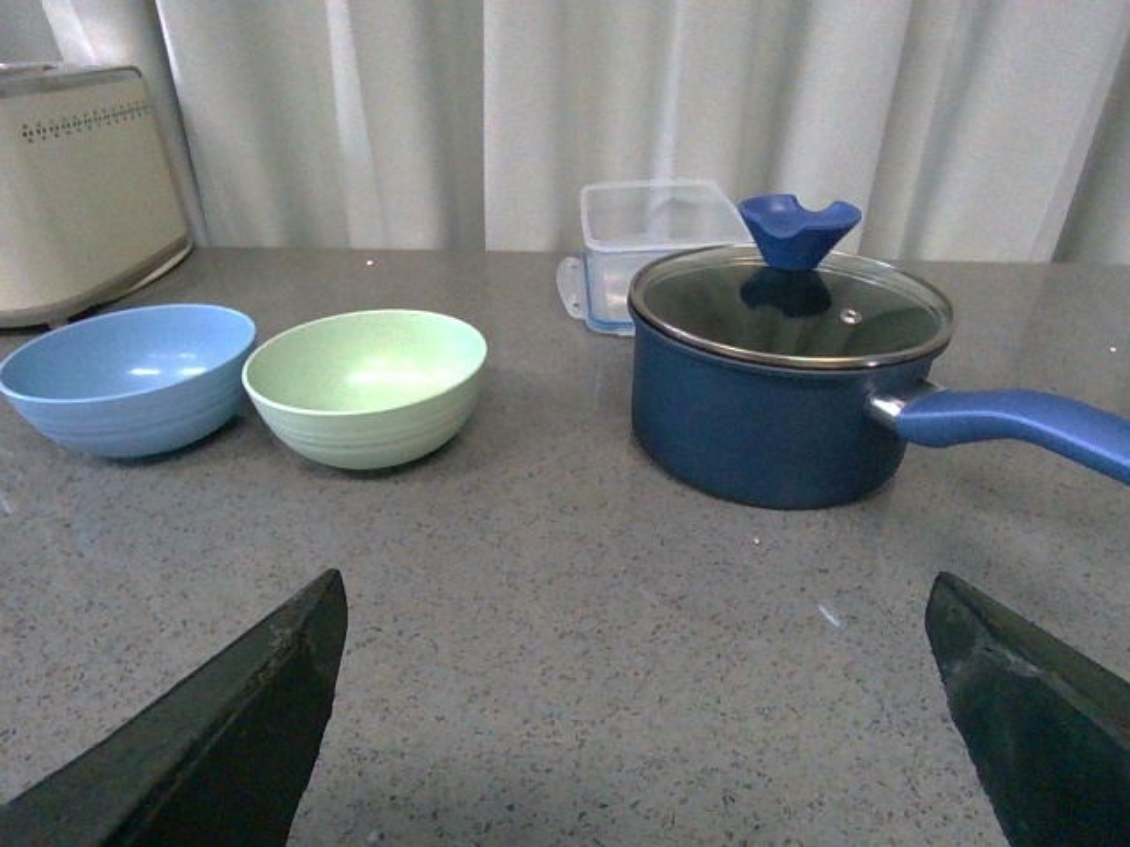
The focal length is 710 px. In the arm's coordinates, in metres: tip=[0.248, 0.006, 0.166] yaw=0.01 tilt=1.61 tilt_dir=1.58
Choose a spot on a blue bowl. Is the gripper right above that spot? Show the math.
Blue bowl: at (128, 406)
Spot straight below the gripper: below the image
Offset right in the image: about -0.236 m
Offset up in the image: about 0.244 m
Image right, in the arm's axes = (cos(yaw), sin(yaw)) = (cos(0.01), sin(0.01)) = (1.000, 0.010)
Image up, in the arm's axes = (-sin(yaw), cos(yaw)) = (-0.010, 1.000)
Move = offset right * image right + offset up * image up = -0.236 * (1.000, 0.010) + 0.244 * (-0.010, 1.000) = (-0.238, 0.242) m
New position = tip + move = (0.248, 0.006) + (-0.238, 0.242) = (0.010, 0.248) m
Distance to move = sqrt((-0.238)^2 + 0.242^2) = 0.339 m
Lined up (within 0.02 m)? 0.339 >= 0.02, so no
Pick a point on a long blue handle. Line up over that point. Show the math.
Long blue handle: at (1077, 431)
Spot straight below the gripper: below the image
Offset right in the image: about 0.175 m
Offset up in the image: about 0.144 m
Image right, in the arm's axes = (cos(yaw), sin(yaw)) = (cos(0.01), sin(0.01)) = (1.000, 0.010)
Image up, in the arm's axes = (-sin(yaw), cos(yaw)) = (-0.010, 1.000)
Move = offset right * image right + offset up * image up = 0.175 * (1.000, 0.010) + 0.144 * (-0.010, 1.000) = (0.174, 0.146) m
New position = tip + move = (0.248, 0.006) + (0.174, 0.146) = (0.422, 0.152) m
Distance to move = sqrt(0.174^2 + 0.146^2) = 0.227 m
Lined up already (within 0.02 m)? 0.227 >= 0.02, so no
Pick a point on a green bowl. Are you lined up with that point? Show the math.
Green bowl: at (359, 389)
Spot straight below the gripper: below the image
Offset right in the image: about -0.144 m
Offset up in the image: about 0.332 m
Image right, in the arm's axes = (cos(yaw), sin(yaw)) = (cos(0.01), sin(0.01)) = (1.000, 0.010)
Image up, in the arm's axes = (-sin(yaw), cos(yaw)) = (-0.010, 1.000)
Move = offset right * image right + offset up * image up = -0.144 * (1.000, 0.010) + 0.332 * (-0.010, 1.000) = (-0.147, 0.331) m
New position = tip + move = (0.248, 0.006) + (-0.147, 0.331) = (0.101, 0.337) m
Distance to move = sqrt((-0.147)^2 + 0.331^2) = 0.362 m
Lined up (within 0.02 m)? 0.362 >= 0.02, so no
